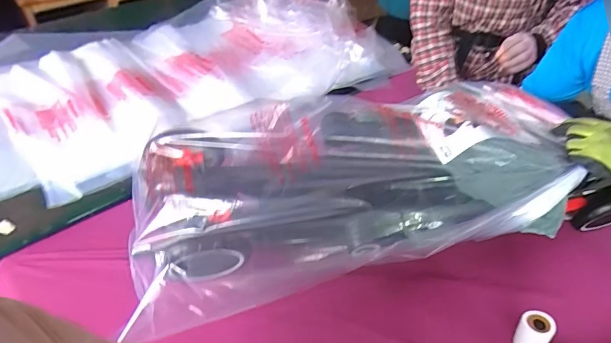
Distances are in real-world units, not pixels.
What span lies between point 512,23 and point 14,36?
1283 mm

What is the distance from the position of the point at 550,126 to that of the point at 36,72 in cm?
116.3

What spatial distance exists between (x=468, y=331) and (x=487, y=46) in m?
0.744

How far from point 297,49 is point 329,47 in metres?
0.082

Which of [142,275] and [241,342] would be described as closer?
[142,275]

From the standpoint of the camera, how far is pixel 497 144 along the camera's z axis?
0.617 m

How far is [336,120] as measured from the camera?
738mm

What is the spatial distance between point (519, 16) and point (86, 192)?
1046 millimetres

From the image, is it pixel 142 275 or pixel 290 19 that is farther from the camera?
pixel 290 19

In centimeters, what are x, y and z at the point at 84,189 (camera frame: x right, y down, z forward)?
(-42.4, 3.7, 81.7)

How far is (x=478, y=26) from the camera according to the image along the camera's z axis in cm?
98.6

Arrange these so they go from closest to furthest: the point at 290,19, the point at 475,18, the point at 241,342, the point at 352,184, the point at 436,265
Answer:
the point at 352,184
the point at 241,342
the point at 436,265
the point at 475,18
the point at 290,19

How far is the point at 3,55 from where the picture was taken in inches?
44.02

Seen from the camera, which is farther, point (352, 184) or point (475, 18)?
point (475, 18)

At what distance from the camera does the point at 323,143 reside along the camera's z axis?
0.663m

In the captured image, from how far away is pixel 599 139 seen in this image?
61.5 centimetres

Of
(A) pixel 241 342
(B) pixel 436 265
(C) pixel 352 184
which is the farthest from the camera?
(B) pixel 436 265

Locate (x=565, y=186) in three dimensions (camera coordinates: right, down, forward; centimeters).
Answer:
(44.2, 2.6, 64.2)

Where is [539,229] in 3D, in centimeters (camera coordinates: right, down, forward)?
(42.0, 10.4, 67.8)

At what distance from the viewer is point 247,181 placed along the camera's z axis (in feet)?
2.150

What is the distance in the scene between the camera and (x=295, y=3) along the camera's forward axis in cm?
102.5

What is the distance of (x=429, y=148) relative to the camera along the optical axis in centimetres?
63.7

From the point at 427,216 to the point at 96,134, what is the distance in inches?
28.41
